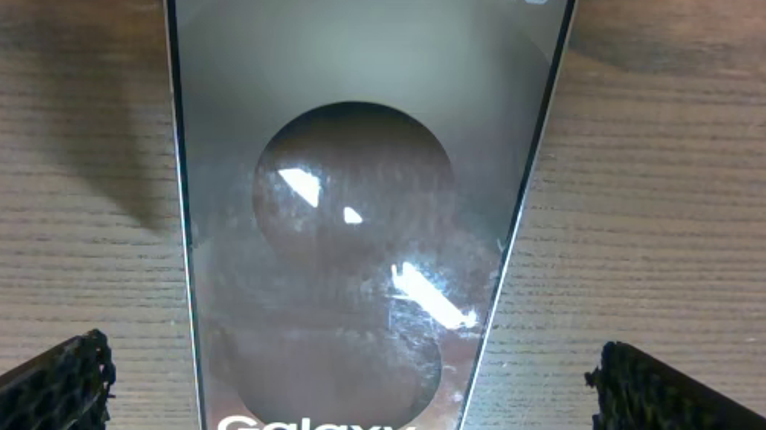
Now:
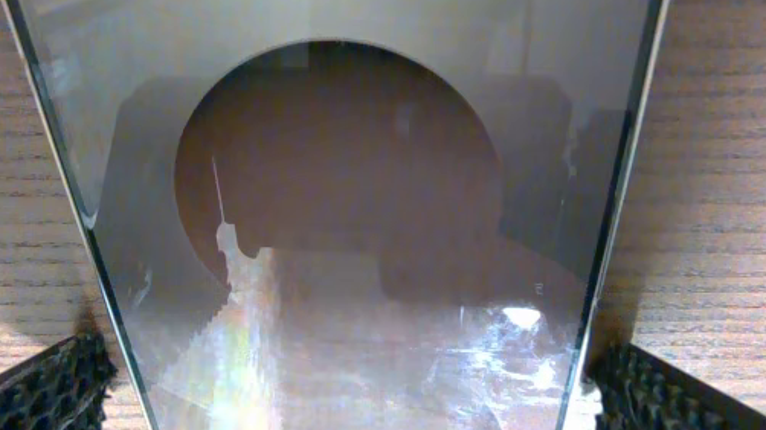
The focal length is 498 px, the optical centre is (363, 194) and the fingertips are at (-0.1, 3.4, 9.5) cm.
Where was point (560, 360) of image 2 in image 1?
[482, 307]
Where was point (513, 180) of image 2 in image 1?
[457, 190]
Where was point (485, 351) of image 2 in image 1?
[436, 299]
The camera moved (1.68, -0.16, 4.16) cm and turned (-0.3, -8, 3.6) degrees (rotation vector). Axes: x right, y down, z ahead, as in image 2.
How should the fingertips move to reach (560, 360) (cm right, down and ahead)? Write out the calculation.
Match in image 1: (482, 307)
Lens distortion: small
Corrected for the turn = (482, 307) rotated by (0.3, 8, -3.6) degrees = (566, 299)
Shift in y = 299 − 360 = -61 px
Pixels from centre = 299 − 194 = 105 px
Depth = (focal length × move down − pixels from centre × move ahead) / shift = (498 × (-0.16) − 105 × 4.16) / (-61) = (-79.68 − 436.8) / (-61) = -516.48 / (-61) = 8.5 cm
Right of the camera = (x − centre x) × depth / focal length = (560 − 363) × 8.5 / 498 = 3.4 cm
Down from the camera = (y − centre y) × depth / focal length = (360 − 194) × 8.5 / 498 = 2.8 cm
From the fingertips = (right, down, depth) − fingertips = (3.4, 2.8, 8.5) − (-0.1, 3.4, 9.5) = (3.5, -0.6, -1.0) cm
Between the fingers? maybe
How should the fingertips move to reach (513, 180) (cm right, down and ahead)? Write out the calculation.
Match in image 1: (457, 190)
Lens distortion: small
Corrected for the turn = (457, 190) rotated by (0.3, 8, -3.6) degrees = (531, 179)
Shift in x = 531 − 513 = 18 px
Pixels from centre = 531 − 363 = 168 px
Depth = (focal length × move right − pixels from centre × move ahead) / shift = (498 × 1.68 − 168 × 4.16) / 18 = (836.64 − 698.88) / 18 = 137.76 / 18 = 7.7 cm
Right of the camera = (x − centre x) × depth / focal length = (513 − 363) × 7.7 / 498 = 2.3 cm
Down from the camera = (y − centre y) × depth / focal length = (180 − 194) × 7.7 / 498 = -0.2 cm
From the fingertips = (right, down, depth) − fingertips = (2.3, -0.2, 7.7) − (-0.1, 3.4, 9.5) = (2.4, -3.6, -1.8) cm
Between the fingers? no
